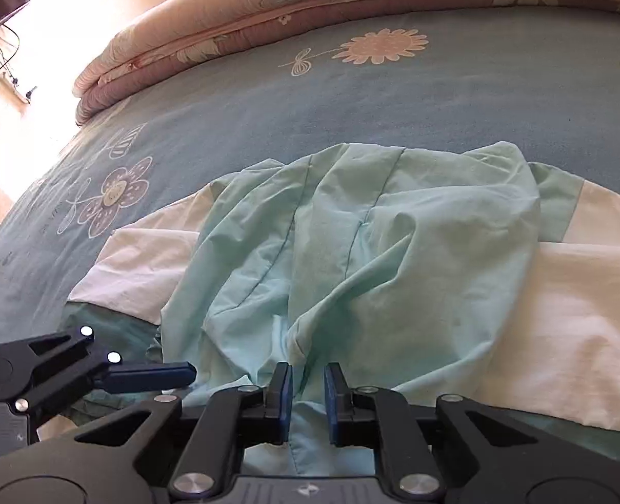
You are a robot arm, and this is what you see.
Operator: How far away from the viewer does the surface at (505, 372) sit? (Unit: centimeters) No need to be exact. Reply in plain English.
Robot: It's roughly 16 cm from the lens.
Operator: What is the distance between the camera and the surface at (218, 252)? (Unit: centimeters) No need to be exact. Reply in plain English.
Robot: It's 28 cm away.
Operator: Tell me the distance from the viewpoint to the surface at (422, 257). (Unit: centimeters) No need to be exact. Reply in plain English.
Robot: Somewhere near 17 cm.
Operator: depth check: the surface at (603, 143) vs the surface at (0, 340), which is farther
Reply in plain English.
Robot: Farther: the surface at (0, 340)
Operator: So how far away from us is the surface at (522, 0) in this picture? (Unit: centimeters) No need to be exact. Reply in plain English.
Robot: I'd estimate 50 cm.
